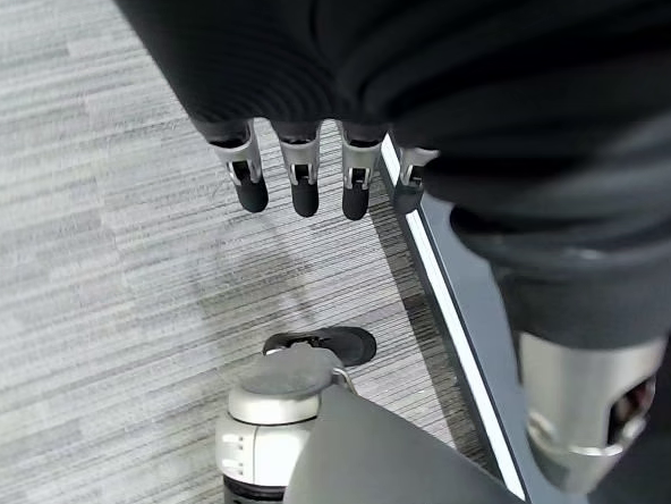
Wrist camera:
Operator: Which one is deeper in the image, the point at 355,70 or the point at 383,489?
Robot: point at 383,489
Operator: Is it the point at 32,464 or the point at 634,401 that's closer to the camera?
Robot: point at 634,401
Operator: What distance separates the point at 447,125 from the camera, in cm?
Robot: 6.2
